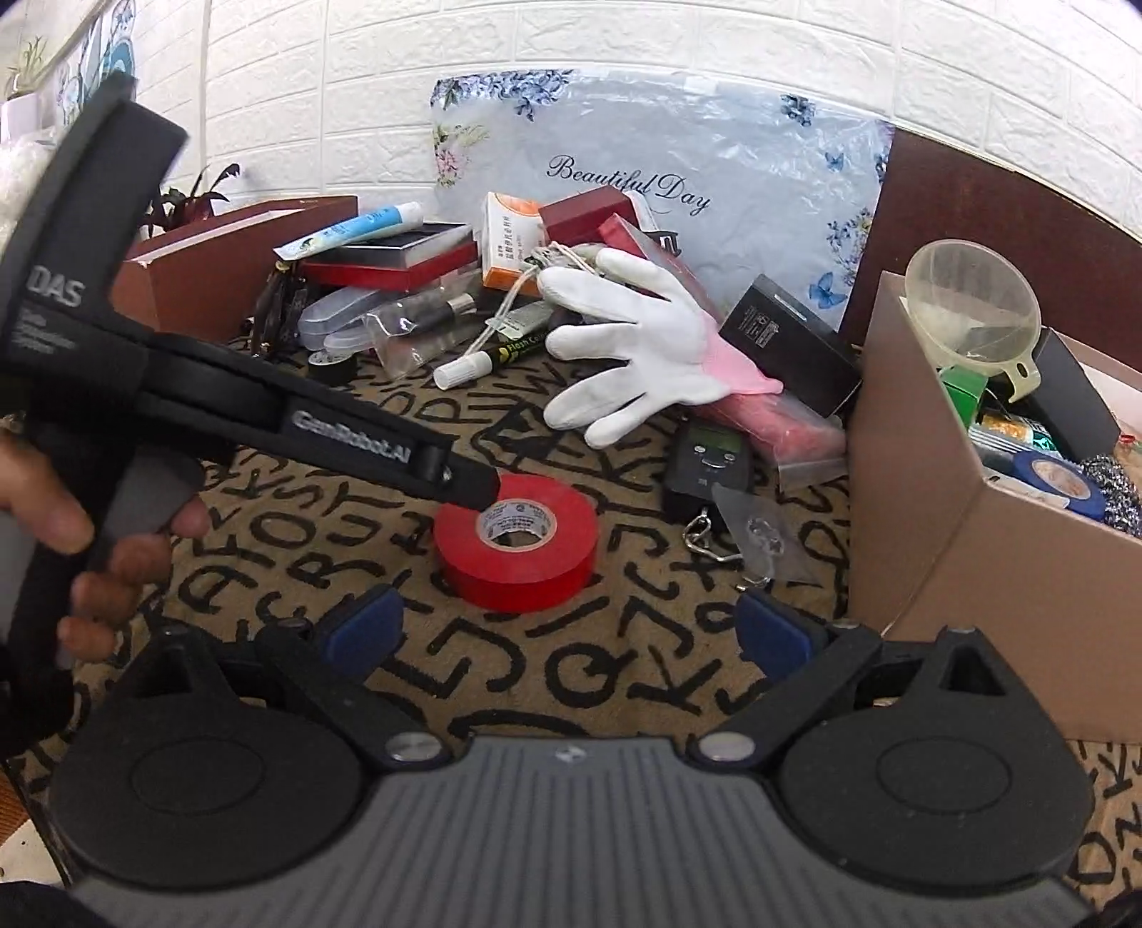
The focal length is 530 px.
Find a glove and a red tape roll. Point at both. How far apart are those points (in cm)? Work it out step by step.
Glove: at (676, 355), depth ≈ 31.3 cm
Red tape roll: at (541, 575), depth ≈ 21.1 cm
Offset across the image ≈ 13.4 cm
Depth offset = 31.3 - 21.1 = 10.2 cm
Distance = √(offset across the image² + depth offset²) = √(13.4² + 10.2²) = 16.8 cm
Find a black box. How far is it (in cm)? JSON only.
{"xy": [794, 349], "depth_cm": 33.2}
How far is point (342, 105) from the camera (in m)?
0.537
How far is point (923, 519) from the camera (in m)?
0.158
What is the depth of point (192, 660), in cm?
6.4
